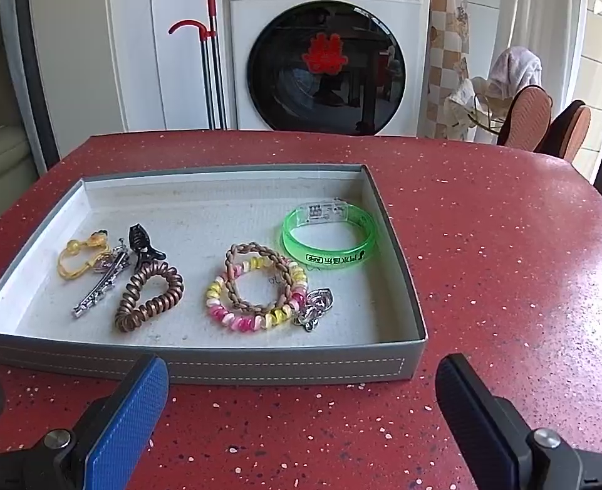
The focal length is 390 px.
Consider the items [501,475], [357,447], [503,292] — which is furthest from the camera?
[503,292]

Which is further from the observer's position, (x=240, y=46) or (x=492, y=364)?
(x=240, y=46)

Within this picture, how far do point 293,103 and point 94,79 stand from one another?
0.63 m

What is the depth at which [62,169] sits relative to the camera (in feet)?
1.53

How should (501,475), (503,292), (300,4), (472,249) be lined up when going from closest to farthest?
(501,475) → (503,292) → (472,249) → (300,4)

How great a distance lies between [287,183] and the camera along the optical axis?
14.39 inches

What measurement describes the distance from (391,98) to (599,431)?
1.17 meters

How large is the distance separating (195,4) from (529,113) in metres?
1.01

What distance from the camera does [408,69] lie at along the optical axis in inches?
43.59

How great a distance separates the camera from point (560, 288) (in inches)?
10.68

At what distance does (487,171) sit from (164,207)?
38.0 cm

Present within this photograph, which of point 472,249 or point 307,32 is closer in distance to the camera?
point 472,249

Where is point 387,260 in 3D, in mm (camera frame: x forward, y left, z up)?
(274, -62, -11)

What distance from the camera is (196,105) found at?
1.24 m

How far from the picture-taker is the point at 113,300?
26.0 cm

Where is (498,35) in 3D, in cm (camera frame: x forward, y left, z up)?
(100.7, -64.6, 69.0)

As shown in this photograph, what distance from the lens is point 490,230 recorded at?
33.8cm

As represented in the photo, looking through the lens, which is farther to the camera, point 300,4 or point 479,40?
point 479,40

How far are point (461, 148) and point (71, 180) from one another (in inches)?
20.88

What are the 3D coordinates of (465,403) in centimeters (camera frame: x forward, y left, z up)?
(8.4, -4.1, -3.9)

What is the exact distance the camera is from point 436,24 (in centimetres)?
106.5

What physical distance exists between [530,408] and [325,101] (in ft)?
3.76

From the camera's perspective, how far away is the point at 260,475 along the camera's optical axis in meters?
0.17
